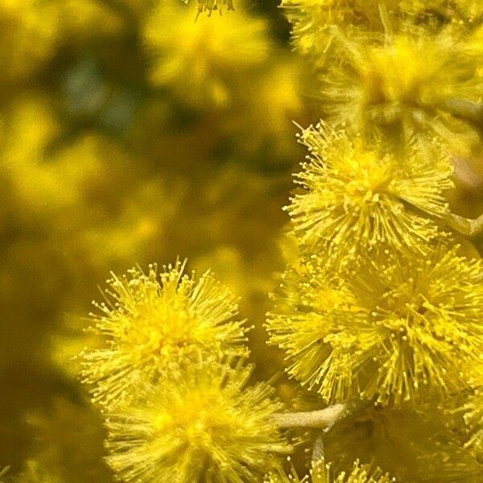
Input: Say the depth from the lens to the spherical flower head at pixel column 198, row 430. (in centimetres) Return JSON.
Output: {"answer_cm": 6.5}
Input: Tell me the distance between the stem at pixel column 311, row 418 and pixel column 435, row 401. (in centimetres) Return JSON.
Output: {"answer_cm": 0.6}
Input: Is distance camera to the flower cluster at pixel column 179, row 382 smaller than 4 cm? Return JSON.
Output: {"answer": false}
